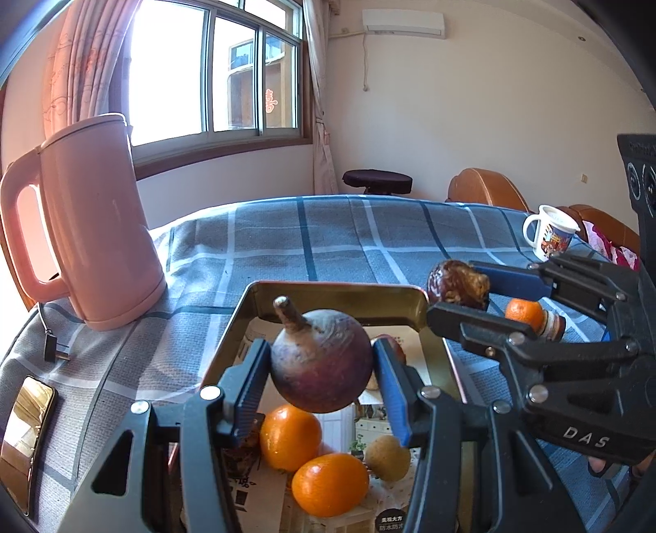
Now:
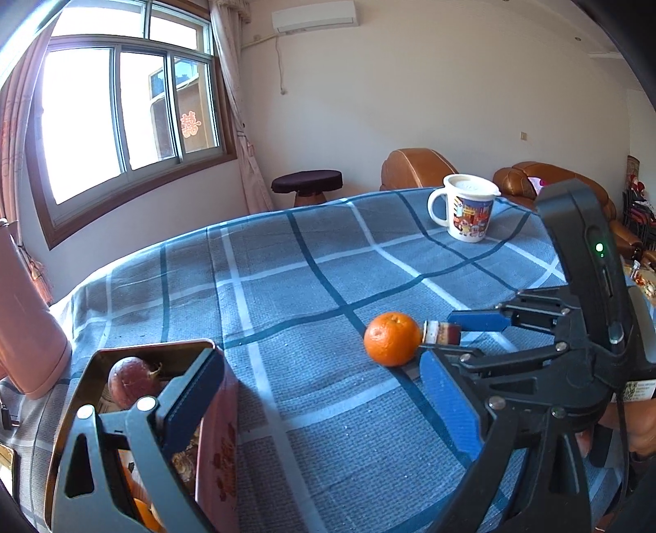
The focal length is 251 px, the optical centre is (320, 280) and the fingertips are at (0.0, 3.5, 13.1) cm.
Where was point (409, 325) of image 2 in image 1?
[539, 307]
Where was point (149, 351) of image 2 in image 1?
[343, 290]
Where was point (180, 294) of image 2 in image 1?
[324, 249]
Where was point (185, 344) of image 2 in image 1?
[394, 287]
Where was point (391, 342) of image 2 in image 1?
[530, 315]
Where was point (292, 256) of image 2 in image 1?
[426, 241]
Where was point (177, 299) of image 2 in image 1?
[321, 253]
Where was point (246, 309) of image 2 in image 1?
[402, 275]
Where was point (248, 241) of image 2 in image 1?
[388, 217]
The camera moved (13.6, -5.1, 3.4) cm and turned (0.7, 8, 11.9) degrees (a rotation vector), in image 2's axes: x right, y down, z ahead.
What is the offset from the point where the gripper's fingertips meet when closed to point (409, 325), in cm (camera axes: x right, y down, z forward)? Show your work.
In image 1: (539, 307)
Lens distortion: too large to triangulate
Depth ≈ 18.8 cm
Right of the camera ≈ 7.1 cm
Down from the camera ≈ 3.6 cm
From the fingertips = (right, down, depth) − fingertips = (7.1, 3.6, 18.8) − (0.0, 3.5, 13.1) = (7.1, 0.1, 5.7) cm
Would closing now pinch that exact spot? no
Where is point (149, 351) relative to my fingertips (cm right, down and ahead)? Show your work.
In image 1: (343, 290)
Lens distortion: too large to triangulate
Depth ≈ 17.2 cm
Right of the camera ≈ -14.6 cm
Down from the camera ≈ 6.0 cm
From the fingertips = (right, down, depth) − fingertips = (-14.6, 6.0, 17.2) − (0.0, 3.5, 13.1) = (-14.6, 2.5, 4.1) cm
Would closing now pinch that exact spot? no
